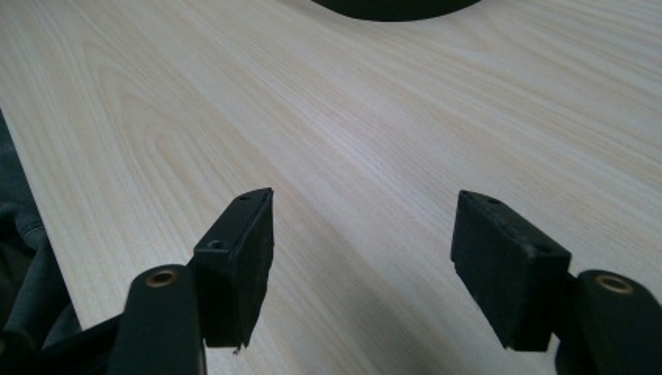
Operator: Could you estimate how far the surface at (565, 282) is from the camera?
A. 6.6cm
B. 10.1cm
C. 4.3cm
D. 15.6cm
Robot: A
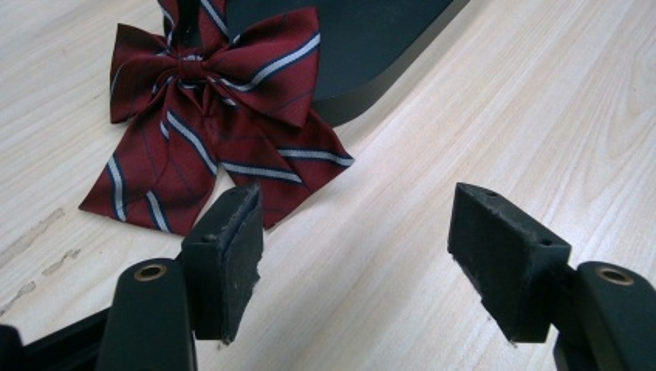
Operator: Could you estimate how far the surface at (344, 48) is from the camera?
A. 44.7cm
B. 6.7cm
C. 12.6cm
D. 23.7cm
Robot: D
